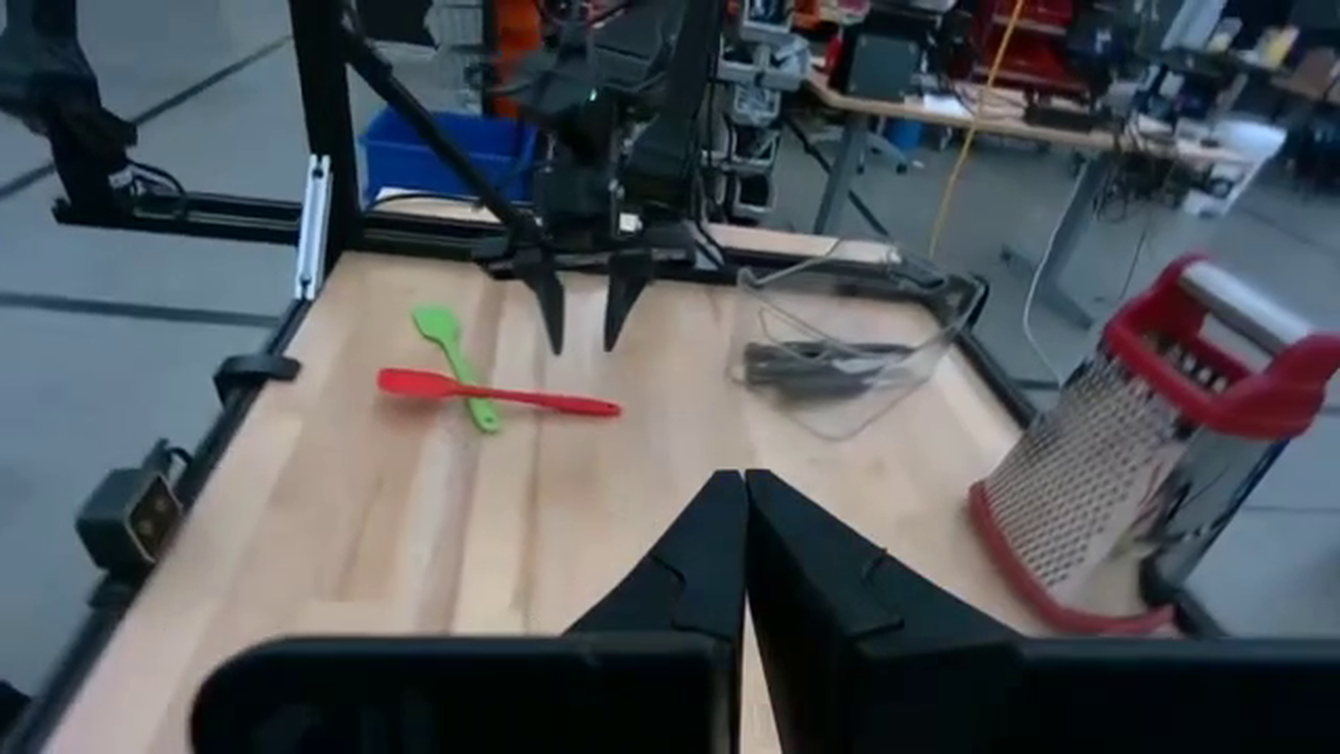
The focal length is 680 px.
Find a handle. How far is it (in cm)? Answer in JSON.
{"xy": [1230, 300], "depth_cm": 42.0}
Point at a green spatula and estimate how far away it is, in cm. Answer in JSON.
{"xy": [434, 321], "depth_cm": 67.5}
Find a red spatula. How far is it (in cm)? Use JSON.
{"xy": [415, 384], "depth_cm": 56.6}
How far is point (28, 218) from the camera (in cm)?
217.9
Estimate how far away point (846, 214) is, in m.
3.391
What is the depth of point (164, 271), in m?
2.085
